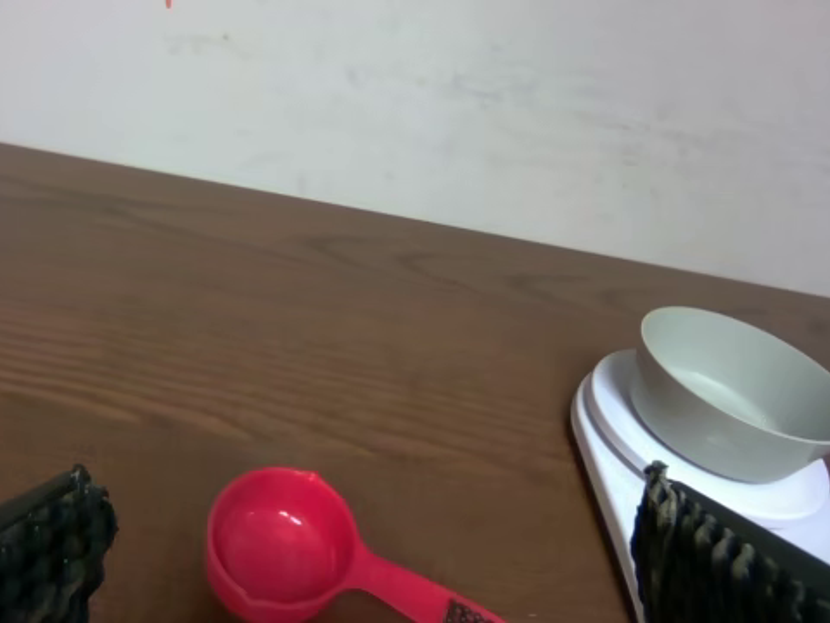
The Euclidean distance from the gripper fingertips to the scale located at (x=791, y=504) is thirty-two centimetres.
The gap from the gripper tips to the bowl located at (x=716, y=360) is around thirty-six centimetres.
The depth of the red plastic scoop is twenty-six centimetres.
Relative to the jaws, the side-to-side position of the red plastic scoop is four centimetres to the left.
